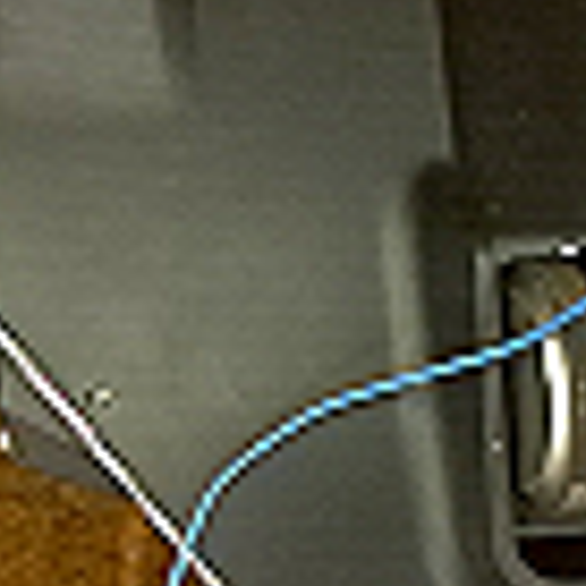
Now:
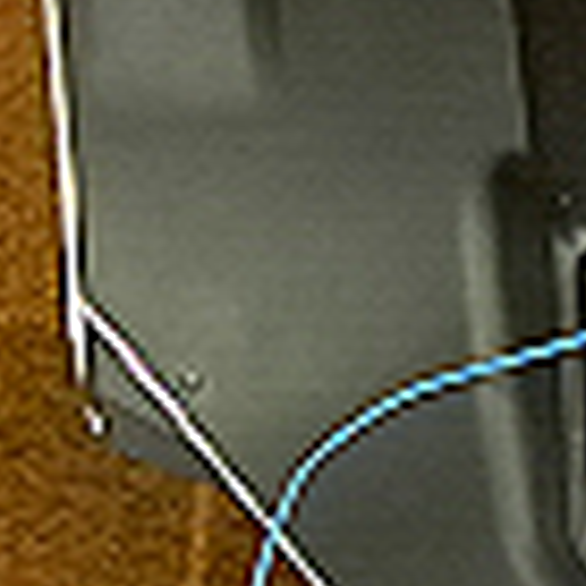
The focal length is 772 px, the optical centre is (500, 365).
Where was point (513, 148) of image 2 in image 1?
[437, 157]
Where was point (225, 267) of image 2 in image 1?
[134, 278]
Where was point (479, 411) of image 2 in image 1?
[395, 427]
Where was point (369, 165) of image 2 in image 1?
[287, 175]
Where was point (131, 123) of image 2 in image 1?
[36, 129]
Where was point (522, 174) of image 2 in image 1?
[445, 182]
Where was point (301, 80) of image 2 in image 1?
[216, 88]
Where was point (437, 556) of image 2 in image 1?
[356, 573]
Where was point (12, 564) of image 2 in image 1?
out of view
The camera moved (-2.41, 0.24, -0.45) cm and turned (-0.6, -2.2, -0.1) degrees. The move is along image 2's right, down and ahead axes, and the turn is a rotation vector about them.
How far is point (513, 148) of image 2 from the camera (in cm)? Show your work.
In image 1: (437, 157)
Lens distortion: small
Corrected for the turn = (437, 157) rotated by (0.6, 2.2, 0.1) degrees = (467, 149)
Disparity in x = 467 - 513 = -46 px
Pixels from centre = 467 - 500 = -33 px
Depth = (focal length * move right - pixels from centre * move ahead) / disparity = (772 * (-2.41) - (-33) * (-0.45)) / (-46) = (-1860.52 - 14.85) / (-46) = -1875.37 / (-46) = 40.8 cm
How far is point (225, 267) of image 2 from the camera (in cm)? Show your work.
In image 1: (134, 278)
Lens distortion: small
Corrected for the turn = (134, 278) rotated by (0.6, 2.2, 0.1) degrees = (169, 271)
Disparity in x = 169 - 225 = -56 px
Pixels from centre = 169 - 500 = -331 px
Depth = (focal length * move right - pixels from centre * move ahead) / disparity = (772 * (-2.41) - (-331) * (-0.45)) / (-56) = (-1860.52 - 148.95) / (-56) = -2009.47 / (-56) = 35.9 cm
